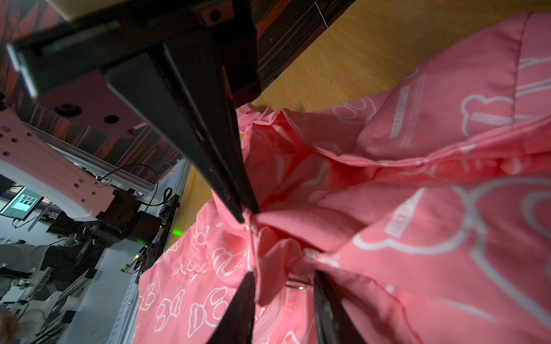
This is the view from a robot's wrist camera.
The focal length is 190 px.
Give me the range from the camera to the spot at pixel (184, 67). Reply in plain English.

I'd say 6.8 centimeters.

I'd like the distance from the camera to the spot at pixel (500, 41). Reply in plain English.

About 11.3 centimeters from the camera.

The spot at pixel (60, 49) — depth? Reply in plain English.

6.2 centimeters from the camera.

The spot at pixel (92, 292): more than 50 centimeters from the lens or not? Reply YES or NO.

YES.

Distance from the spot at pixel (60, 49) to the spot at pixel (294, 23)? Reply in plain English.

Around 53.0 centimeters, point to point.

